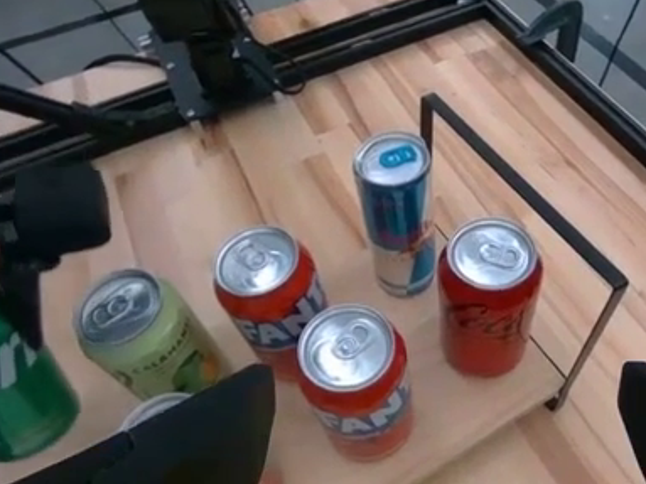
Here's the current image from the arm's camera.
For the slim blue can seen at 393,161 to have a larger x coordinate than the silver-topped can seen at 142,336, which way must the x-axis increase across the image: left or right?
Right.

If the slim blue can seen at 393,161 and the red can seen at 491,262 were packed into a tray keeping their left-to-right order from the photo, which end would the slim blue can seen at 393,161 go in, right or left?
Left.

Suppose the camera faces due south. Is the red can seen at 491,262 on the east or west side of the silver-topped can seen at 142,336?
West.

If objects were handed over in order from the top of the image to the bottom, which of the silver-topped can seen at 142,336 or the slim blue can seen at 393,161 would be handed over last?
The silver-topped can.

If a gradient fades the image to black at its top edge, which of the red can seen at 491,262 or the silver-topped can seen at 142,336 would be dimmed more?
The red can.

